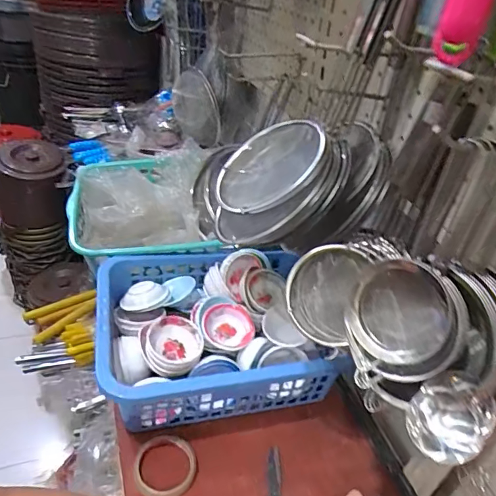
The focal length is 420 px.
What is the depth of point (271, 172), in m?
0.559
